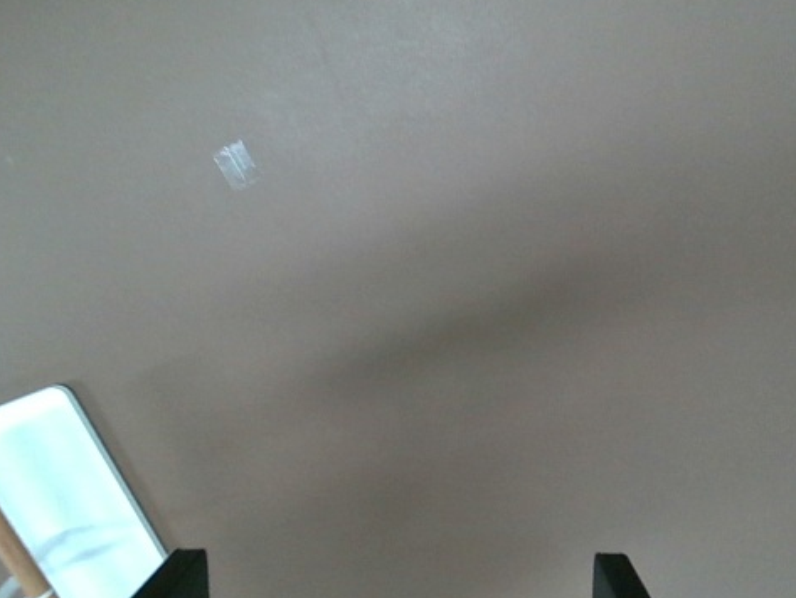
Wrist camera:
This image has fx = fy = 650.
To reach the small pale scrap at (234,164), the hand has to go left.
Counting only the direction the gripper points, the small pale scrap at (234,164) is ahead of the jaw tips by 31.9cm.
